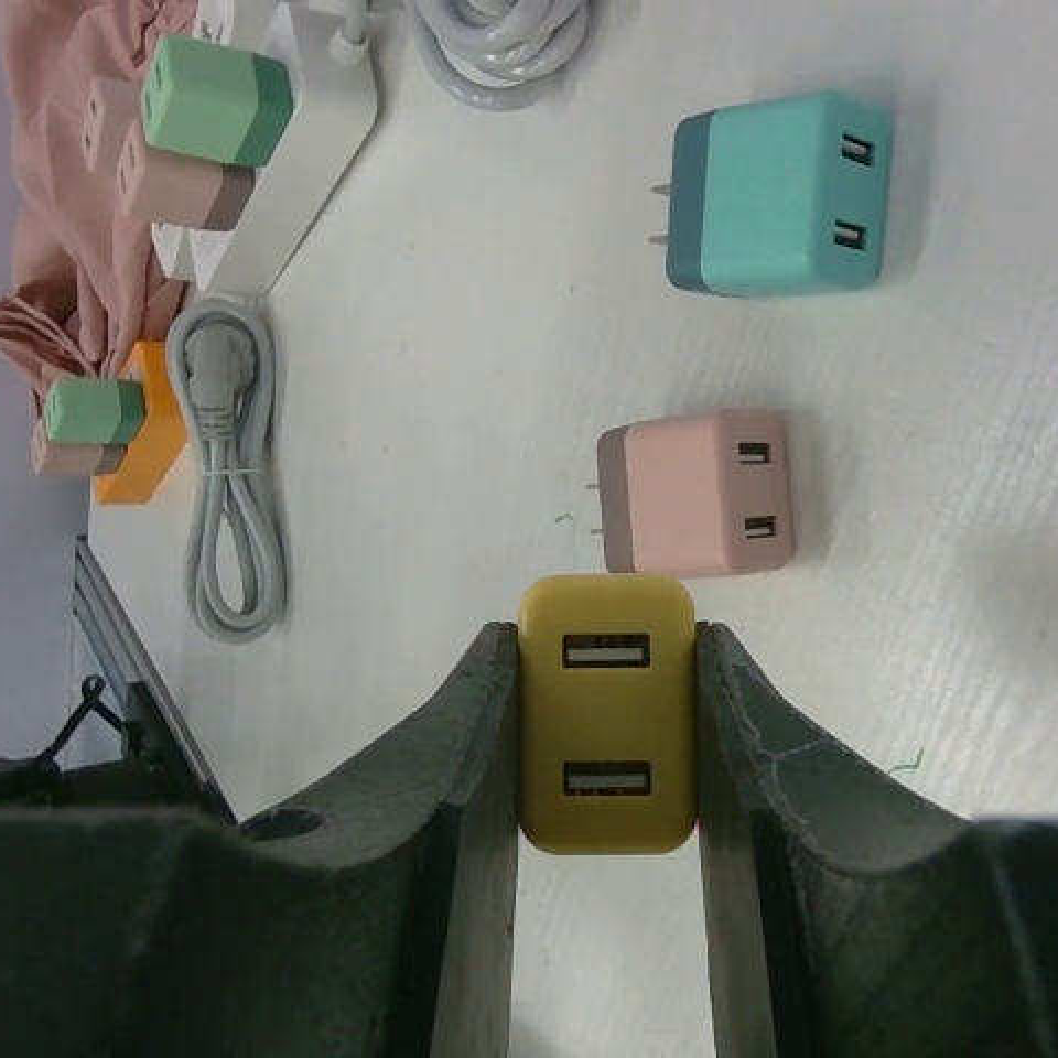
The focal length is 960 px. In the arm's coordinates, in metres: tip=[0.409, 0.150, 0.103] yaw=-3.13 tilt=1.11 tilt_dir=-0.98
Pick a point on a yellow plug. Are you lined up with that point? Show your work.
Yellow plug: pixel (607, 710)
Going straight down, the gripper lands at: (923, 594)
Offset right in the image ≈ 0.012 m, after correcting for the viewing angle (in raw pixels, the point is left of the landing spot)
Offset up in the image ≈ -0.007 m
Image right, in the arm's axes = (cos(yaw), sin(yaw)) = (cos(-3.13), sin(-3.13)) = (-1.000, -0.012)
Image up, in the arm's axes = (-sin(yaw), cos(yaw)) = (0.012, -1.000)
Move = offset right × image right + offset up × image up = 0.012 × (-1.000, -0.012) + (-0.007) × (0.012, -1.000) = (-0.012, 0.007) m
New position = tip + move = (0.409, 0.150) + (-0.012, 0.007) = (0.397, 0.157) m
Distance to move = √((-0.012)² + 0.007²) = 0.014 m
Lined up (within 0.02 m)? 0.014 < 0.02, so yes
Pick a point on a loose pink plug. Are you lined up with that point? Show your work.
Loose pink plug: pixel (693, 497)
Going straight down, the gripper lands at: (923, 594)
Offset right in the image ≈ -0.047 m
Offset up in the image ≈ 0.023 m
Image right, in the arm's axes = (cos(yaw), sin(yaw)) = (cos(-3.13), sin(-3.13)) = (-1.000, -0.012)
Image up, in the arm's axes = (-sin(yaw), cos(yaw)) = (0.012, -1.000)
Move = offset right × image right + offset up × image up = -0.047 × (-1.000, -0.012) + 0.023 × (0.012, -1.000) = (0.047, -0.022) m
New position = tip + move = (0.409, 0.150) + (0.047, -0.022) = (0.456, 0.128) m
Distance to move = √(0.047² + (-0.022)²) = 0.052 m
Lined up (within 0.02 m)? 0.052 ≥ 0.02, so no
